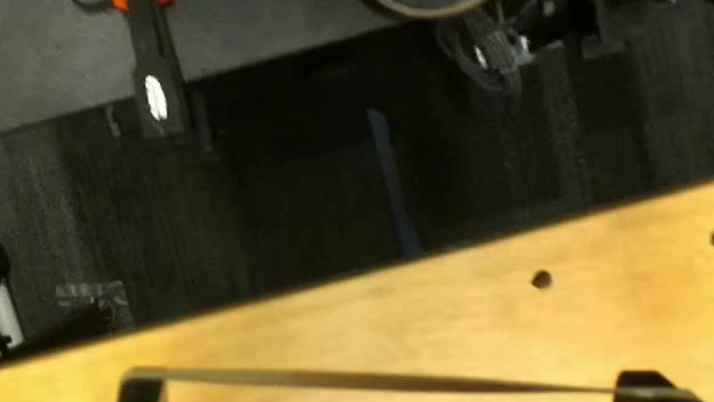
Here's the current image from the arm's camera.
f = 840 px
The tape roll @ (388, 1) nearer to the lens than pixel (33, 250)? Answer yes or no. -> yes
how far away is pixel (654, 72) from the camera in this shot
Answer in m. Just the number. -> 1.35
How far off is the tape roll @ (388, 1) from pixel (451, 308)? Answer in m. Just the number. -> 0.15
